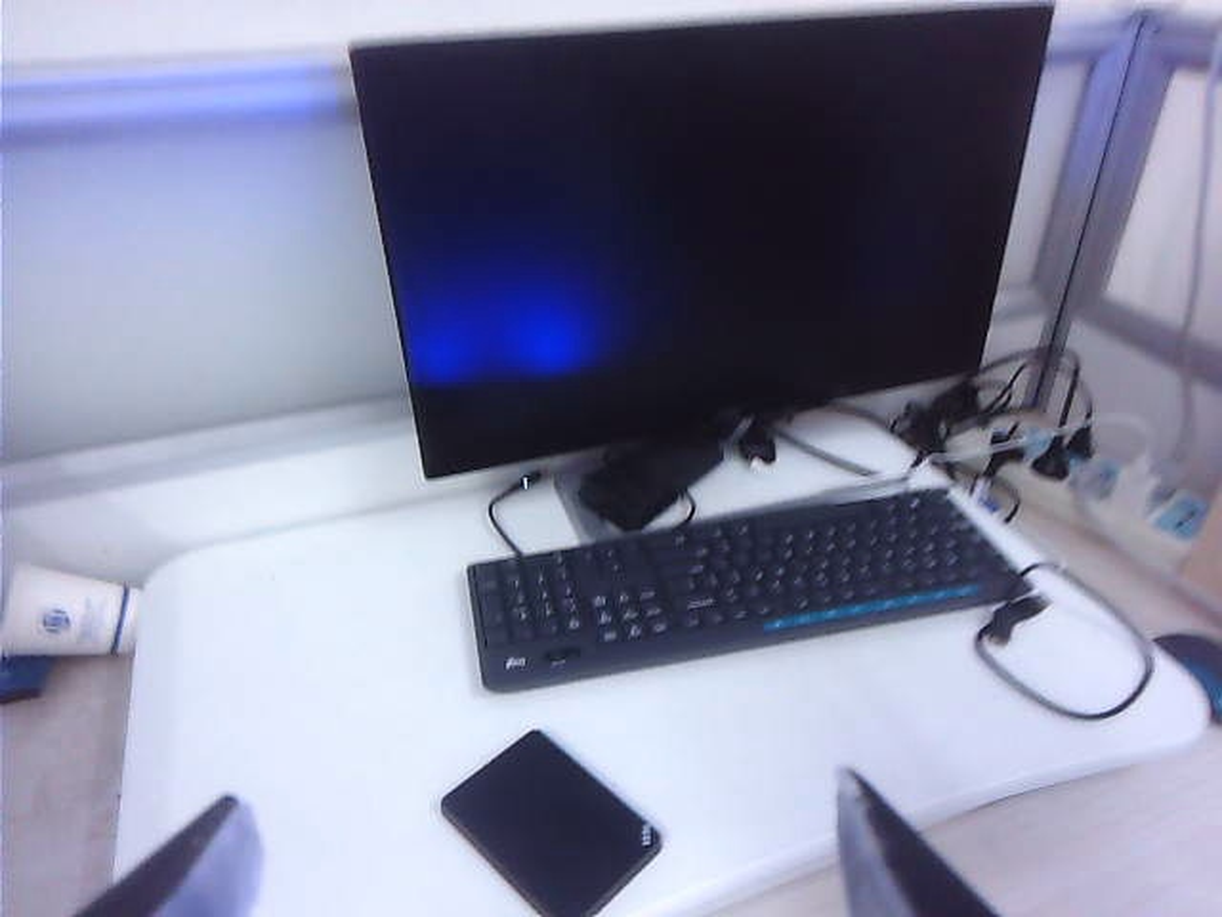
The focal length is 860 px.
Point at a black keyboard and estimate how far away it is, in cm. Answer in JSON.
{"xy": [728, 583], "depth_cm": 69.3}
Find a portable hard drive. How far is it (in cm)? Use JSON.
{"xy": [562, 839], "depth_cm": 51.9}
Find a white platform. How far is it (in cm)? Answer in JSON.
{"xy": [308, 679], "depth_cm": 63.9}
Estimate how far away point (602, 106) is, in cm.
60.0
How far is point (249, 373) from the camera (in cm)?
72.0
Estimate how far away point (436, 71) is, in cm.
55.6
